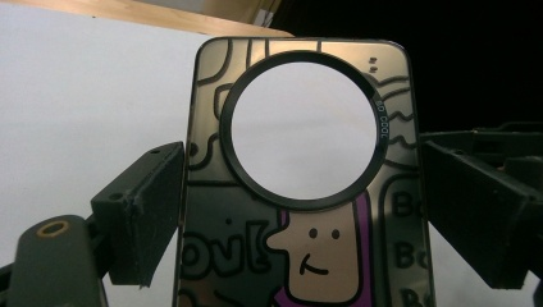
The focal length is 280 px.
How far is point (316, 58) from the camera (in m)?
0.09
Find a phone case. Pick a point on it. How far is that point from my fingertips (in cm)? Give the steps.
Where the fingertips would meet: at (296, 158), depth ≈ 11.2 cm
Phone case: at (291, 242), depth ≈ 8.0 cm
Forward = object depth − fingertip depth = 8.0 − 11.2 = -3.2 cm
Right of the fingertips ≈ -0.4 cm
Down from the fingertips ≈ 2.4 cm
Distance = √(forward² + right² + down²) = √((-3.2)² + (-0.4)² + 2.4²) = 4.0 cm
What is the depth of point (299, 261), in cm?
7.8
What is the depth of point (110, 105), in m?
0.21
